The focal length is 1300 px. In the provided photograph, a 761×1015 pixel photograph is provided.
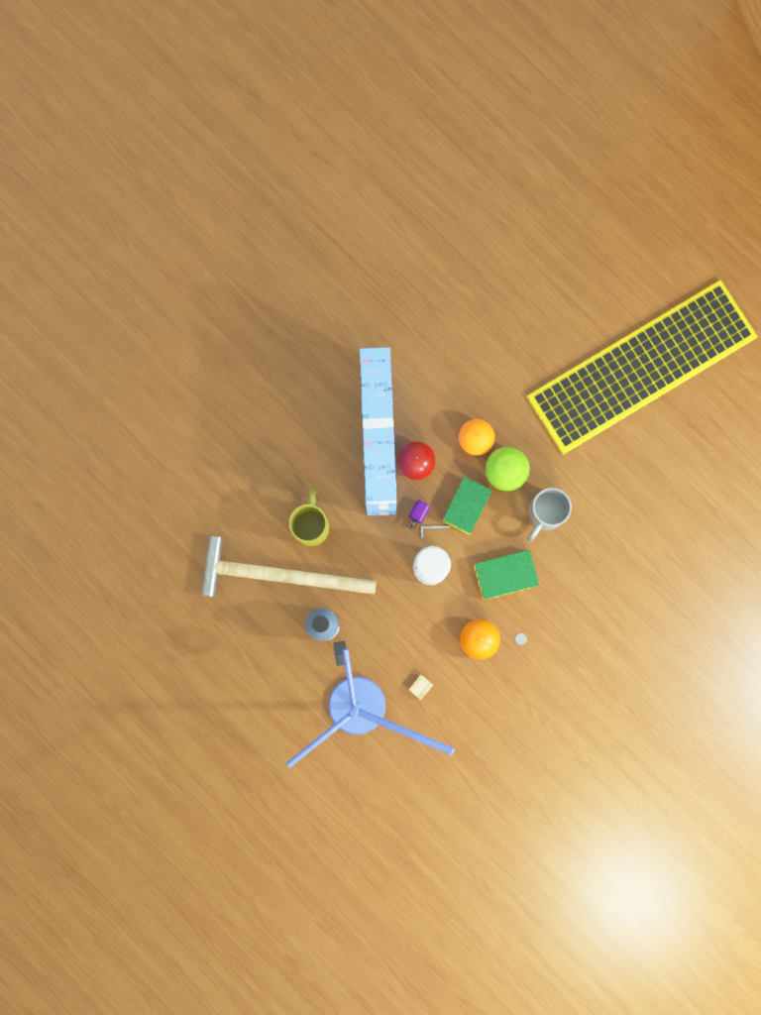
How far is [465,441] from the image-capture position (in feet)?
7.891

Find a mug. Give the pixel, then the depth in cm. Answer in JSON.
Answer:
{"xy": [309, 522], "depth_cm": 243.9}

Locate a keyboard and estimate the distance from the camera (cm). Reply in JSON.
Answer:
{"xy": [641, 367], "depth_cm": 245.6}

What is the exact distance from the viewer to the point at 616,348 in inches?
96.73

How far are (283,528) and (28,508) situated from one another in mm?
484

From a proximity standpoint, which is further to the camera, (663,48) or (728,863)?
(663,48)

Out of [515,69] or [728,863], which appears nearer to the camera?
[728,863]

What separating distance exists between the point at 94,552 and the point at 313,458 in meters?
0.447

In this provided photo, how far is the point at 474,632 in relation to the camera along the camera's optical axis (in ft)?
7.731

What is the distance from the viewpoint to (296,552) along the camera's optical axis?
7.995ft

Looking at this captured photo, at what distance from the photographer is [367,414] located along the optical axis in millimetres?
2259

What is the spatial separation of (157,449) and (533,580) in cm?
74.9

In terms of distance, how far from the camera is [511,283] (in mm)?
2488

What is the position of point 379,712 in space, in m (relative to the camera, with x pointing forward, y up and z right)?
(2.391, -0.377, -0.003)

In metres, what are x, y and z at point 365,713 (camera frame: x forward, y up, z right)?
(2.209, -0.350, -0.026)

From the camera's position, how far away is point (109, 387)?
247.2 cm

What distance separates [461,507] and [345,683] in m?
0.390

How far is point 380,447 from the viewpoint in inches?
88.69
